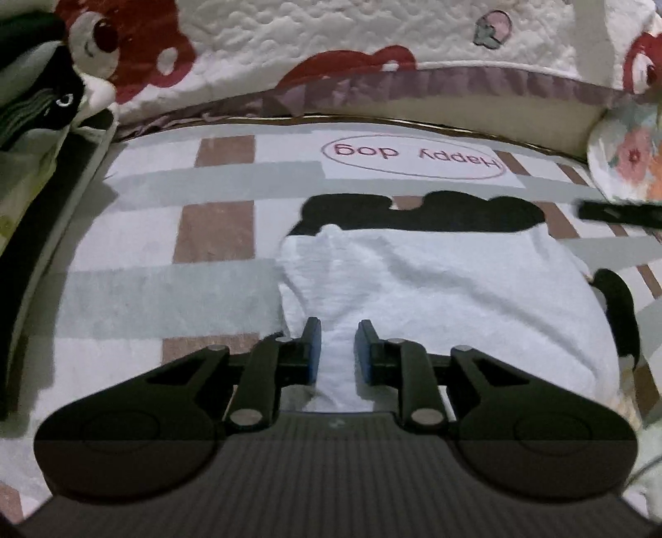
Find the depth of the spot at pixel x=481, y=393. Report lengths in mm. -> 63 mm.
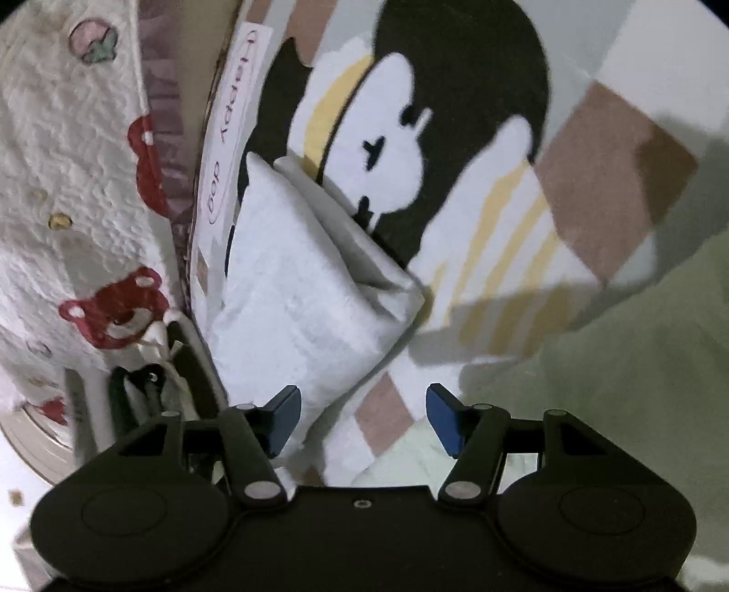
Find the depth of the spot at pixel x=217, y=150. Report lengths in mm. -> 376 mm.
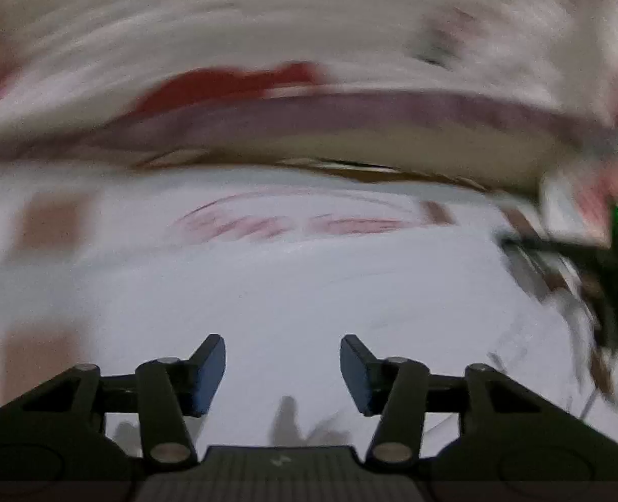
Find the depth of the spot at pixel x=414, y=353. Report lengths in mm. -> 305 mm.
